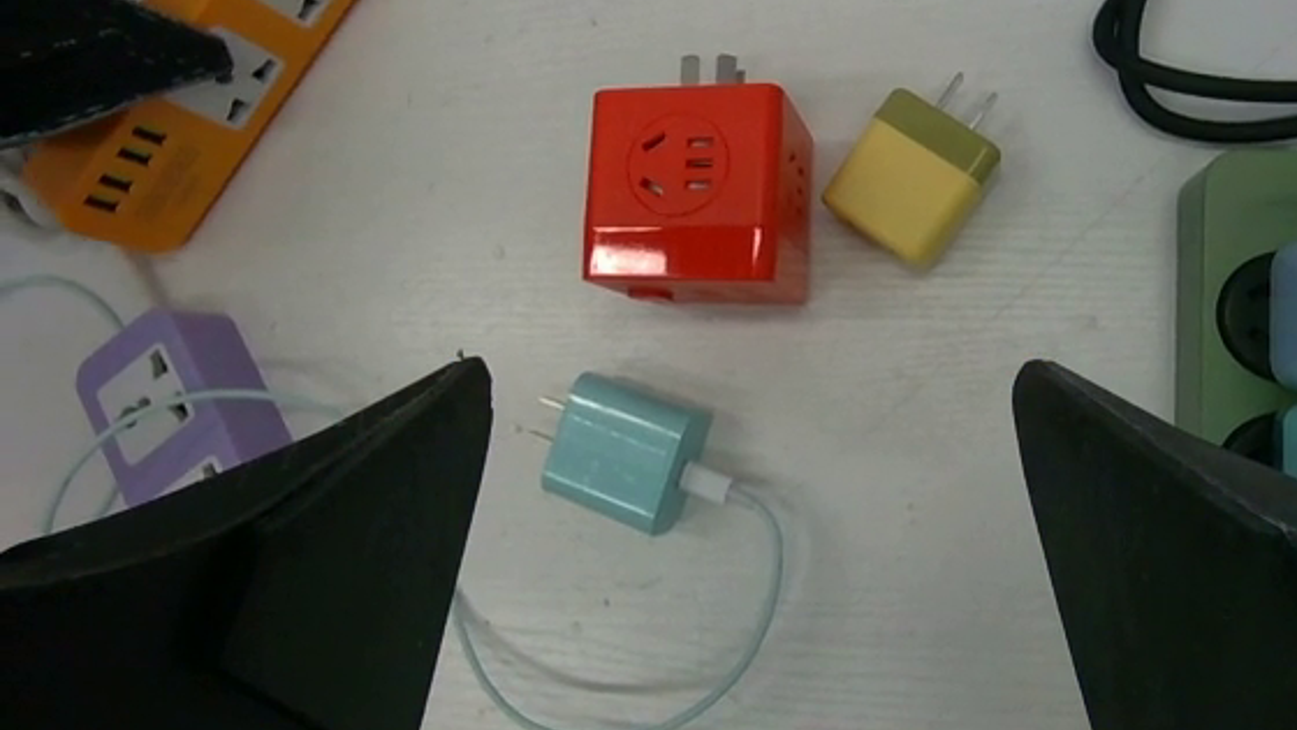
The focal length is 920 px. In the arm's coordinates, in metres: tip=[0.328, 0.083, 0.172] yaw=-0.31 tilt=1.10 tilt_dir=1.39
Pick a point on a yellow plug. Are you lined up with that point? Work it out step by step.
Yellow plug: pixel (909, 184)
Spot straight below the gripper: (874, 425)
Offset right in the image ≈ 0.016 m
Offset up in the image ≈ 0.072 m
Image right, in the arm's axes = (cos(yaw), sin(yaw)) = (cos(-0.31), sin(-0.31)) = (0.952, -0.305)
Image up, in the arm's axes = (-sin(yaw), cos(yaw)) = (0.305, 0.952)
Move = offset right × image right + offset up × image up = 0.016 × (0.952, -0.305) + 0.072 × (0.305, 0.952) = (0.037, 0.064) m
New position = tip + move = (0.328, 0.083) + (0.037, 0.064) = (0.365, 0.147) m
Distance to move = √(0.037² + 0.064²) = 0.074 m
Lined up (within 0.02 m)? 0.074 ≥ 0.02, so no
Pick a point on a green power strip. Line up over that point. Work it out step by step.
Green power strip: pixel (1254, 202)
Spot straight below the gripper: (874, 425)
Offset right in the image ≈ 0.113 m
Offset up in the image ≈ 0.060 m
Image right, in the arm's axes = (cos(yaw), sin(yaw)) = (cos(-0.31), sin(-0.31)) = (0.952, -0.305)
Image up, in the arm's axes = (-sin(yaw), cos(yaw)) = (0.305, 0.952)
Move = offset right × image right + offset up × image up = 0.113 × (0.952, -0.305) + 0.060 × (0.305, 0.952) = (0.126, 0.023) m
New position = tip + move = (0.328, 0.083) + (0.126, 0.023) = (0.454, 0.106) m
Distance to move = √(0.126² + 0.023²) = 0.128 m
Lined up before moving (within 0.02 m)? 0.128 ≥ 0.02, so no
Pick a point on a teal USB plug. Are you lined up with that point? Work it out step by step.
Teal USB plug: pixel (626, 446)
Spot straight below the gripper: (874, 425)
Offset right in the image ≈ -0.075 m
Offset up in the image ≈ -0.007 m
Image right, in the arm's axes = (cos(yaw), sin(yaw)) = (cos(-0.31), sin(-0.31)) = (0.952, -0.305)
Image up, in the arm's axes = (-sin(yaw), cos(yaw)) = (0.305, 0.952)
Move = offset right × image right + offset up × image up = -0.075 × (0.952, -0.305) + (-0.007) × (0.305, 0.952) = (-0.074, 0.016) m
New position = tip + move = (0.328, 0.083) + (-0.074, 0.016) = (0.254, 0.099) m
Distance to move = √((-0.074)² + 0.016²) = 0.076 m
Lined up (within 0.02 m)? 0.076 ≥ 0.02, so no
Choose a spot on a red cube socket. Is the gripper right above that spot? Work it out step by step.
Red cube socket: pixel (702, 168)
Spot straight below the gripper: (874, 425)
Offset right in the image ≈ -0.040 m
Offset up in the image ≈ 0.071 m
Image right, in the arm's axes = (cos(yaw), sin(yaw)) = (cos(-0.31), sin(-0.31)) = (0.952, -0.305)
Image up, in the arm's axes = (-sin(yaw), cos(yaw)) = (0.305, 0.952)
Move = offset right × image right + offset up × image up = -0.040 × (0.952, -0.305) + 0.071 × (0.305, 0.952) = (-0.016, 0.080) m
New position = tip + move = (0.328, 0.083) + (-0.016, 0.080) = (0.312, 0.163) m
Distance to move = √((-0.016)² + 0.080²) = 0.082 m
Lined up (within 0.02 m)? 0.082 ≥ 0.02, so no
